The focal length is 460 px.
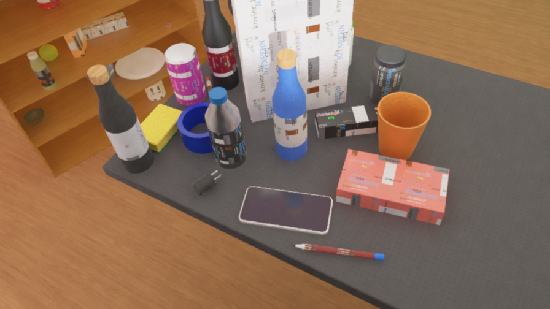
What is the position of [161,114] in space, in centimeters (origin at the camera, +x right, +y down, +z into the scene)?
(-23.4, -8.1, 94.7)

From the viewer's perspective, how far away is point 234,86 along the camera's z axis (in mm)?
1028

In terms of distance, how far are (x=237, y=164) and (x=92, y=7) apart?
104.7 cm

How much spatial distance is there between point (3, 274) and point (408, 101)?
57.42 inches

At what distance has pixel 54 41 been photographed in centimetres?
178.6

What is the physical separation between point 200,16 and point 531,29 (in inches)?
65.15

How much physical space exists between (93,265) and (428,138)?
120.2cm

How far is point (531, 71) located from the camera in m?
2.04

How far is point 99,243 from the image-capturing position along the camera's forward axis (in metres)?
1.62

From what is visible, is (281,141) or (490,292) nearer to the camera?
(490,292)

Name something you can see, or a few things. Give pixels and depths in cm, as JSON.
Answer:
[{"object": "box", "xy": [347, 121], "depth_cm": 89.4}, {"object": "charger", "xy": [205, 183], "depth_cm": 83.6}, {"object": "bottle", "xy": [289, 109], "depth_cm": 78.0}]

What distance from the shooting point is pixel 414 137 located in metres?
0.81

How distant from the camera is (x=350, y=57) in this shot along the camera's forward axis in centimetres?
103.1

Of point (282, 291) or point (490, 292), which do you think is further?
point (282, 291)

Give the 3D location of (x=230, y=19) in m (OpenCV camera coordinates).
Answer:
(-0.234, -0.709, 2.430)

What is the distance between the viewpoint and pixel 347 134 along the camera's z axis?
35.97 inches

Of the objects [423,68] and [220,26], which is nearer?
[220,26]

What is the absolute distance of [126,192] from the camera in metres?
1.75
